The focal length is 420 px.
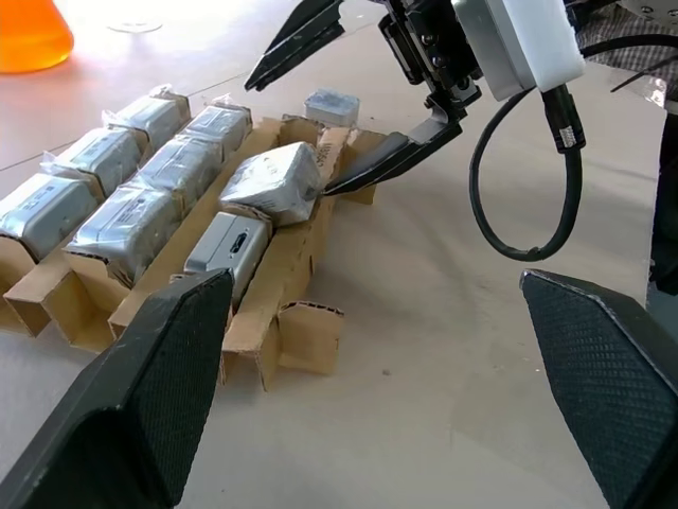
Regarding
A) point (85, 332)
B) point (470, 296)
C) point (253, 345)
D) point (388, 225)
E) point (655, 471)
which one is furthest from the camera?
point (388, 225)

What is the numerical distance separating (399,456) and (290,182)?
0.127 metres

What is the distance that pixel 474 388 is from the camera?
0.182 metres

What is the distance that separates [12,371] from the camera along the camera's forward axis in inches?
6.45

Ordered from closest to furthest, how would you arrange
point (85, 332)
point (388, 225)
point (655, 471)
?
point (655, 471) < point (85, 332) < point (388, 225)

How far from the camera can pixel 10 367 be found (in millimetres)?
165

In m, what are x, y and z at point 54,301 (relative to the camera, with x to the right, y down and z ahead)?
(-0.113, 0.018, 0.164)

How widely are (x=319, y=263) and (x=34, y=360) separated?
5.34 inches

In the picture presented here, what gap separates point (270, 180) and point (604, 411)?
6.43 inches

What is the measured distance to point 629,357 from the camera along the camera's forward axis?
0.211ft

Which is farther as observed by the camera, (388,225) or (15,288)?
(388,225)

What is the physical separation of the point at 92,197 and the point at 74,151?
0.109 ft

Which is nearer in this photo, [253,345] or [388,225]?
[253,345]

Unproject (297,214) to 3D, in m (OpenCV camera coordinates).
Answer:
(-0.020, -0.020, 0.204)

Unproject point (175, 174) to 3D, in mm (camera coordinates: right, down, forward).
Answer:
(-80, -40, 204)

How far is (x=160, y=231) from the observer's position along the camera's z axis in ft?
0.610

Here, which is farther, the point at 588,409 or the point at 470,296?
the point at 470,296

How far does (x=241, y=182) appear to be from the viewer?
208mm

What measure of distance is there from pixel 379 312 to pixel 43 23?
1.246 ft

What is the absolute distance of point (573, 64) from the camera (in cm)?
12.0

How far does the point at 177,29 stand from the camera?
1.565 ft

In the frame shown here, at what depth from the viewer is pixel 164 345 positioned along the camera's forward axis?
2.60 inches

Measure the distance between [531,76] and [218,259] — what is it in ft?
0.429
